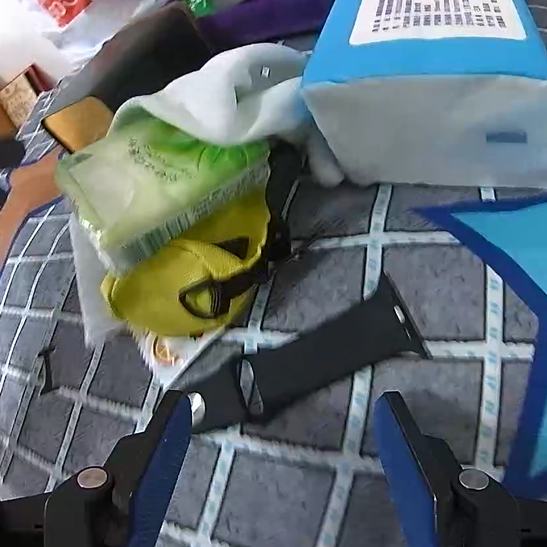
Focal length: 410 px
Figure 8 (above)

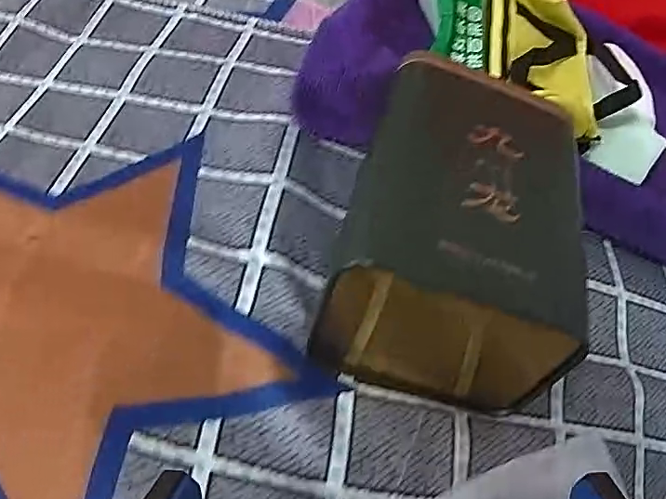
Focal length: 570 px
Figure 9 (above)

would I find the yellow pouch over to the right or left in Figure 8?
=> left
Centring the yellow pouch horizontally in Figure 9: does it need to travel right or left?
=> left
